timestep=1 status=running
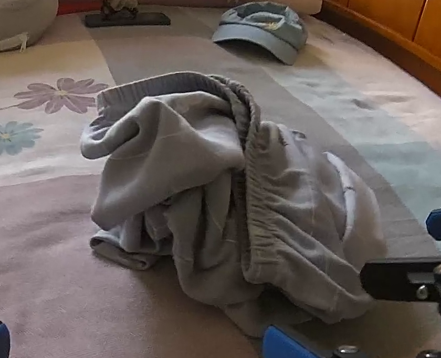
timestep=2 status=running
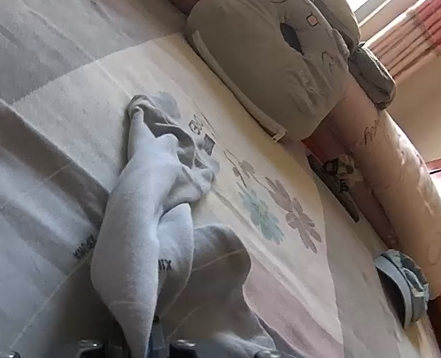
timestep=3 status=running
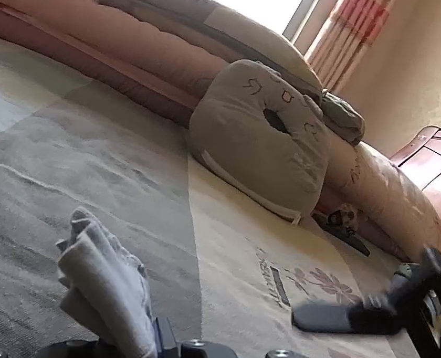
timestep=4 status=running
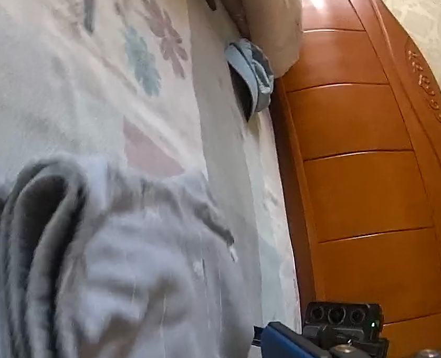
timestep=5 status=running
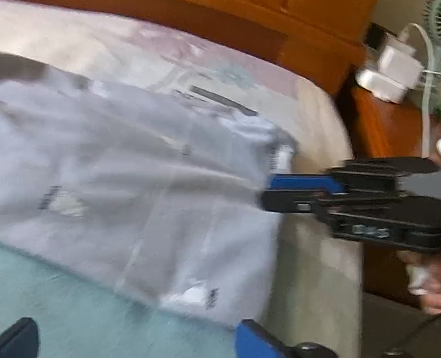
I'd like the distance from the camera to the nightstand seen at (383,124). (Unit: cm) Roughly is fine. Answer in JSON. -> {"value_cm": 47}
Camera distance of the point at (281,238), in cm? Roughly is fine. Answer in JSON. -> {"value_cm": 29}
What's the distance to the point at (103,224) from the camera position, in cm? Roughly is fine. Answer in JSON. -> {"value_cm": 23}
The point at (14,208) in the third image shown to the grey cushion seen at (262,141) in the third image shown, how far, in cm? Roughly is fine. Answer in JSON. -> {"value_cm": 54}
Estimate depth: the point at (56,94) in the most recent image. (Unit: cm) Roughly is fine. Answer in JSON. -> {"value_cm": 30}
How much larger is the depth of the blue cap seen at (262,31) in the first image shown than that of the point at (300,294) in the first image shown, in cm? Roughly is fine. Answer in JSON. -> {"value_cm": 47}
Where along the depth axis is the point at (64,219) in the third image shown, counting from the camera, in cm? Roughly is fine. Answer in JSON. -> {"value_cm": 30}
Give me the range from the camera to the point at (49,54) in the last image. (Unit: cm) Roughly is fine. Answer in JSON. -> {"value_cm": 39}
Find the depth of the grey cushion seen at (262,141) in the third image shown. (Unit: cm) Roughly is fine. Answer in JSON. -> {"value_cm": 74}
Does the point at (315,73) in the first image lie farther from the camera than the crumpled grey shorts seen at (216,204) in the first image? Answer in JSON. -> {"value": true}
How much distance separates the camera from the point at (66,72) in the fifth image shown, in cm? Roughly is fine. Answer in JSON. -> {"value_cm": 33}
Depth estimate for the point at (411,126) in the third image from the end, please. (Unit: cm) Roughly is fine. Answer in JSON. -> {"value_cm": 220}
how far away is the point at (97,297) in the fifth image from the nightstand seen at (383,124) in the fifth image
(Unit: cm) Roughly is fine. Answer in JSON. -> {"value_cm": 41}
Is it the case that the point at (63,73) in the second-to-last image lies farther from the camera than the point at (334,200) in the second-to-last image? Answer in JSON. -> {"value": false}
